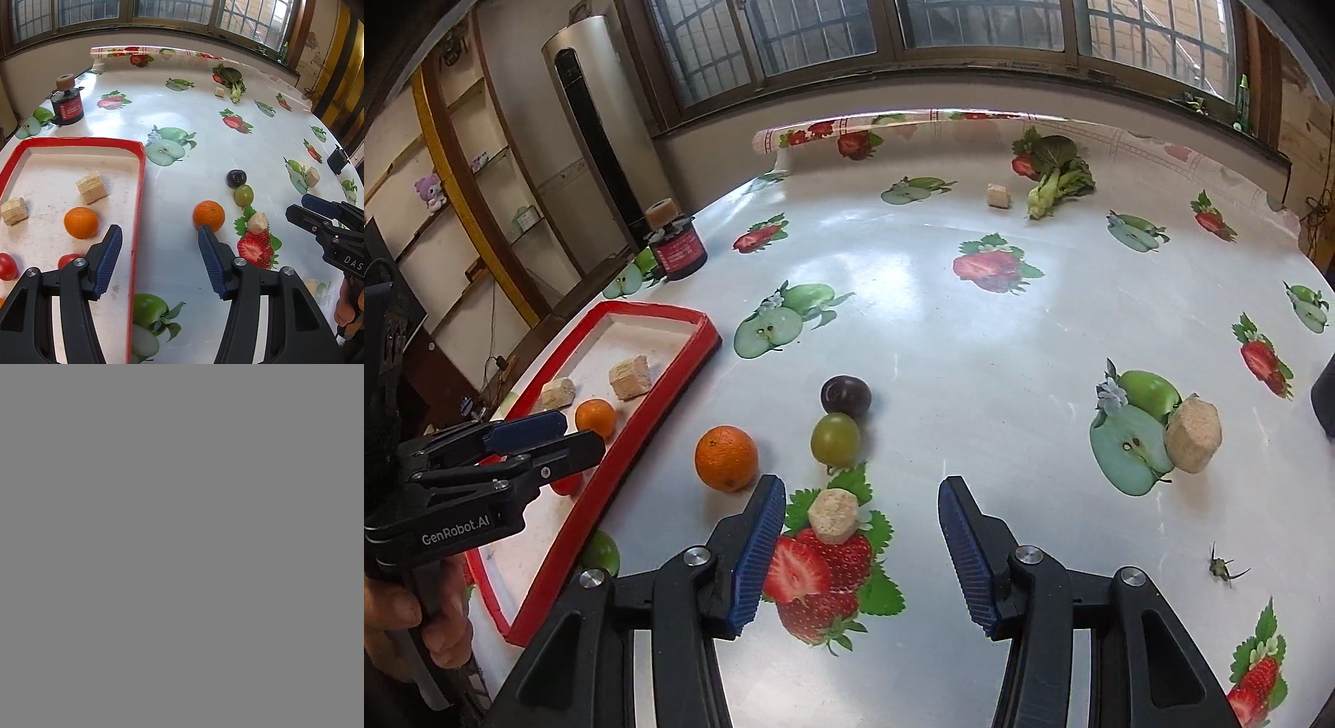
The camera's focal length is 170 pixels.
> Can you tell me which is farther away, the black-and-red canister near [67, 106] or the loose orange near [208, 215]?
The black-and-red canister.
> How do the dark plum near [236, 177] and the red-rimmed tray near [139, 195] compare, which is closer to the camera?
The red-rimmed tray, by the look of it.
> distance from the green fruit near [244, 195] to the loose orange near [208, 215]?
Looks like 6.4cm.
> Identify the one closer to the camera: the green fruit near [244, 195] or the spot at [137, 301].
The spot at [137, 301], by the look of it.
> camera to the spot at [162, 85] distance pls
It's 39.6cm away.
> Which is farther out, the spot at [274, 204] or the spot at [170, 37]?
The spot at [170, 37], I'd say.
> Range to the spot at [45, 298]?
Roughly 5.0cm.
